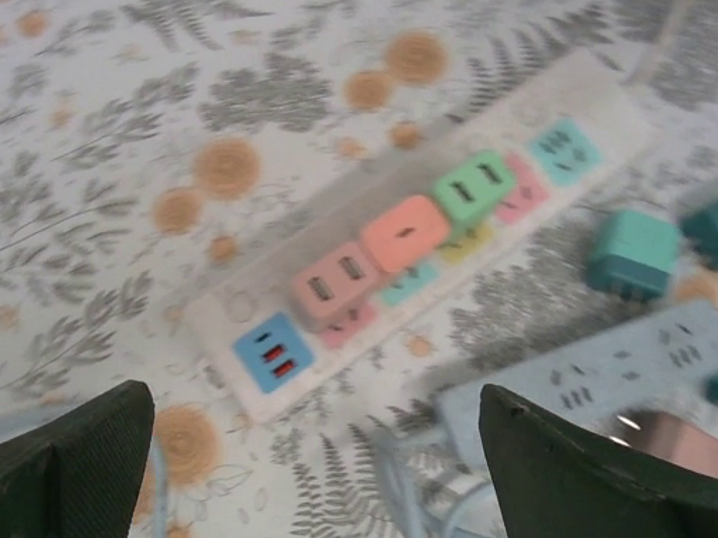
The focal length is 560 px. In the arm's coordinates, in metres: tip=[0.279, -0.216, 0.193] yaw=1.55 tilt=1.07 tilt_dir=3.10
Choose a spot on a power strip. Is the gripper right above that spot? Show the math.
Power strip: at (574, 104)
Spot straight below the gripper: (302, 417)
Gap right in the image ≈ 0.163 m
Gap up in the image ≈ 0.187 m
Image right, in the arm's axes = (cos(yaw), sin(yaw)) = (cos(1.55), sin(1.55)) = (0.021, 1.000)
Image up, in the arm's axes = (-sin(yaw), cos(yaw)) = (-1.000, 0.021)
Move = gap right · image right + gap up · image up = 0.163 · (0.021, 1.000) + 0.187 · (-1.000, 0.021) = (-0.184, 0.167) m
Target = tip + move = (0.279, -0.216) + (-0.184, 0.167) = (0.095, -0.049) m
Length of the move = √((-0.184)² + 0.167²) = 0.248 m
Lined up (within 0.02 m)? 0.248 ≥ 0.02, so no
